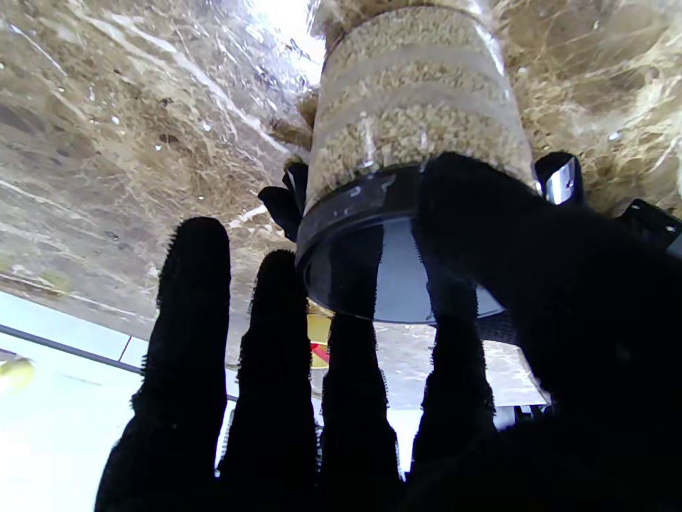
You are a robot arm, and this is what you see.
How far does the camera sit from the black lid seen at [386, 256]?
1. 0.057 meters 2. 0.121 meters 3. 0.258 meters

2

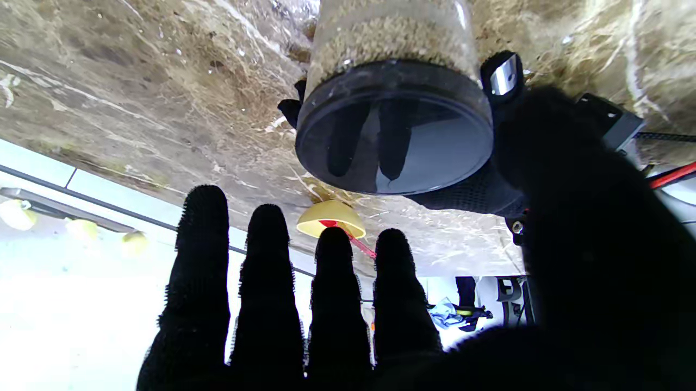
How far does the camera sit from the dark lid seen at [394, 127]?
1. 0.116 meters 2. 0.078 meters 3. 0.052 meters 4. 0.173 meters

1

